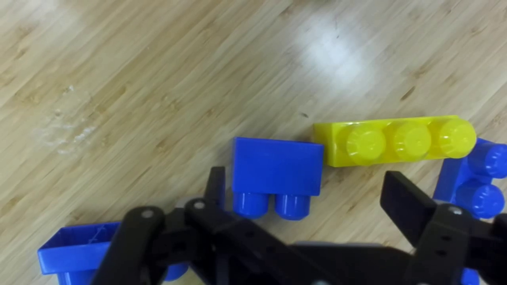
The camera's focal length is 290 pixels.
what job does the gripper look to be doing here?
Picking up toy bricks
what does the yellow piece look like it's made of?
It looks like shiny molded plastic.
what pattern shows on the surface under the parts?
Woodgrain
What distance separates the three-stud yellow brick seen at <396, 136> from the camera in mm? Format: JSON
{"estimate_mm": 189}
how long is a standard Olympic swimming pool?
50 meters
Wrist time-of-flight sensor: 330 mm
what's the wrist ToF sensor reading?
The wrist ToF sensor reads 330 mm.
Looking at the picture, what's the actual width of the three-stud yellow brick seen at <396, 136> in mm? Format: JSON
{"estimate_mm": 30}
